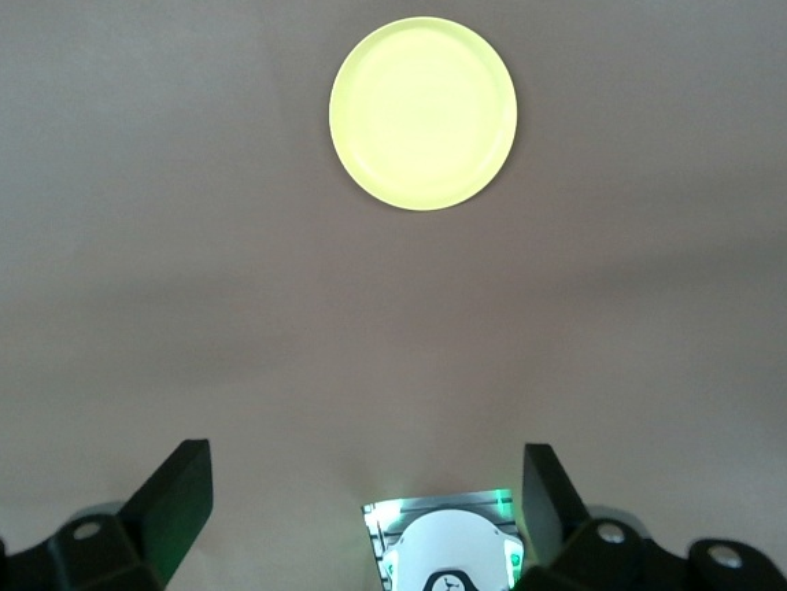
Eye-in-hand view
- Estimate the yellow plate near x=422, y=113's real width, not how big it looks in the image. Answer in centimeters. Leave out the unit.
= 18.6
